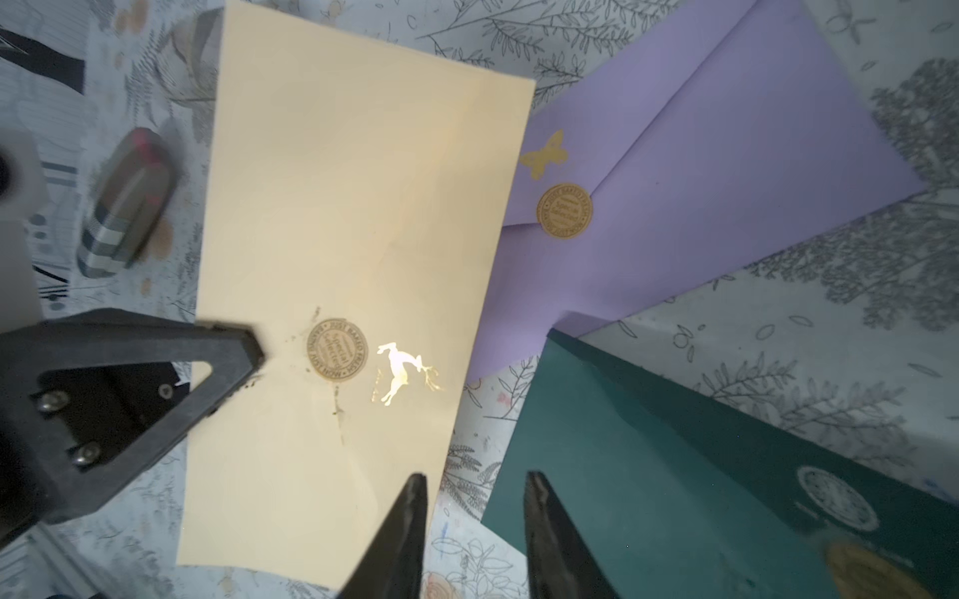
Is the seal at [337, 348] beyond where the jaws end up after a 4 inches advance along their pointing direction? Answer yes or no.
no

The purple envelope at [727, 150]: how do the jaws need to move on all three axes to get there (inches)?
right: 4.2 inches, up: 3.0 inches, forward: 3.7 inches

depth from camera for the dark green envelope at [711, 506]
In inches, please.
~5.6 inches

left shift needed to align gripper with the seal at [337, 348]? Answer yes or no.
yes

In the end effector's frame, what is the left/right and up/down move toward the dark green envelope at [711, 506] (inches)?
right: 3.9 inches, down: 1.9 inches

